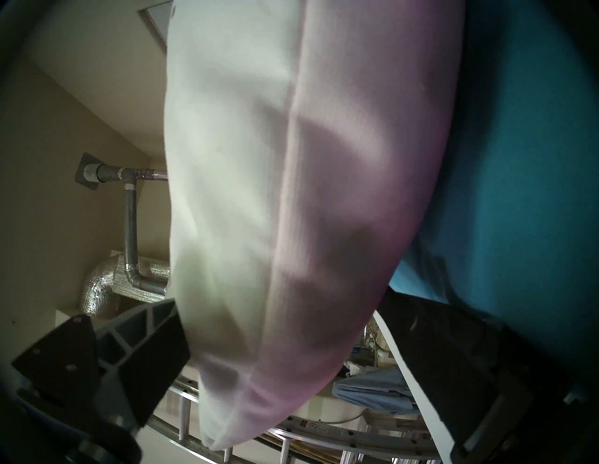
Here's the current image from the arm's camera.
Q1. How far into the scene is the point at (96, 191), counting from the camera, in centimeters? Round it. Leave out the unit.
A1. 187

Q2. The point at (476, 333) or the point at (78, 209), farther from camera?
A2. point at (78, 209)

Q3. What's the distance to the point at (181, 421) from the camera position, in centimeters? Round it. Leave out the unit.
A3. 110

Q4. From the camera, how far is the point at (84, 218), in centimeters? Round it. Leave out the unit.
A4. 178

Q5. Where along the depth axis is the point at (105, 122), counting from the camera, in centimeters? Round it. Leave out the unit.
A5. 182

